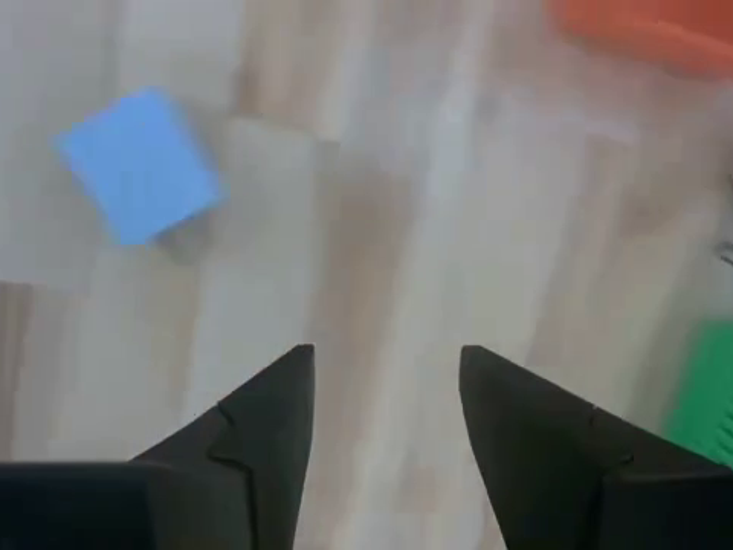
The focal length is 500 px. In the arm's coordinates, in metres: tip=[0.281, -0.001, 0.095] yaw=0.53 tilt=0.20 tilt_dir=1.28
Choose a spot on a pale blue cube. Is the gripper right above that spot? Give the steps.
Pale blue cube: pixel (139, 165)
Spot straight below the gripper: (329, 267)
Error right in the image: about -0.068 m
Error up in the image: about 0.042 m
Image right, in the arm's axes = (cos(yaw), sin(yaw)) = (cos(0.53), sin(0.53)) = (0.863, 0.506)
Image up, in the arm's axes = (-sin(yaw), cos(yaw)) = (-0.506, 0.863)
Move = error right * image right + error up * image up = -0.068 * (0.863, 0.506) + 0.042 * (-0.506, 0.863) = (-0.080, 0.002) m
New position = tip + move = (0.281, -0.001) + (-0.080, 0.002) = (0.201, 0.001) m
Length of the move = sqrt((-0.080)^2 + 0.002^2) = 0.080 m
Lined up (within 0.02 m)? 0.080 >= 0.02, so no
